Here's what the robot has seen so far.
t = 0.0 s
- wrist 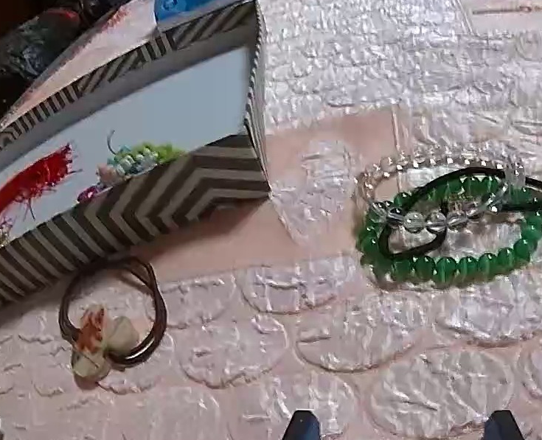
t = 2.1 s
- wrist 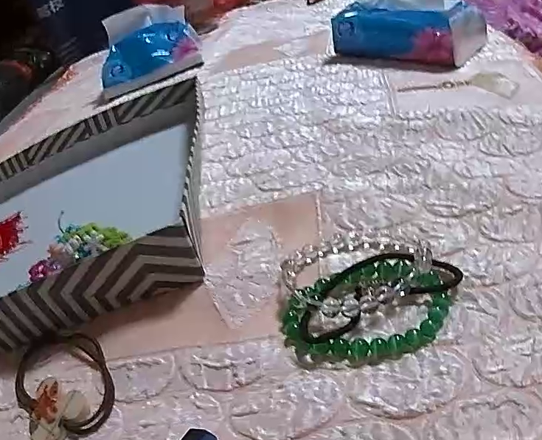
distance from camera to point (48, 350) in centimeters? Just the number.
22.1
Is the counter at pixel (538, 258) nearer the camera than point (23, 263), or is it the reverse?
counter at pixel (538, 258)
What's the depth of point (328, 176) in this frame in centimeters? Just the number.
27.6
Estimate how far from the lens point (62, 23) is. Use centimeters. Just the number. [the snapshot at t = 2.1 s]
86.0
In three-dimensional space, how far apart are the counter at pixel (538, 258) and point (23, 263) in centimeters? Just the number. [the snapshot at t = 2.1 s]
32.7
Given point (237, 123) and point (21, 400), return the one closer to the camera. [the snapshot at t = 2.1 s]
point (21, 400)
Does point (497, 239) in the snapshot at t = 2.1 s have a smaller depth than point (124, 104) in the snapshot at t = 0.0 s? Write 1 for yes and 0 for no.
1
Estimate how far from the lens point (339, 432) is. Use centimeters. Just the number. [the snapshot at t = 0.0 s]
12.2
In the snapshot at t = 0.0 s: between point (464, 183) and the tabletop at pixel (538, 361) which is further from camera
point (464, 183)
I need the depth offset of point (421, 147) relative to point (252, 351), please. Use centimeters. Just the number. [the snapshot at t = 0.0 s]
4.6
